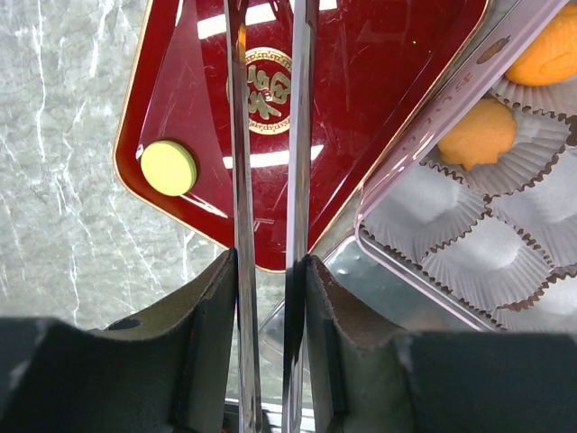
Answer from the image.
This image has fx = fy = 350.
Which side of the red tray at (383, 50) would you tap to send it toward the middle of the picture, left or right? Right.
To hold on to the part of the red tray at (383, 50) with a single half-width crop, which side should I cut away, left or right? Left.
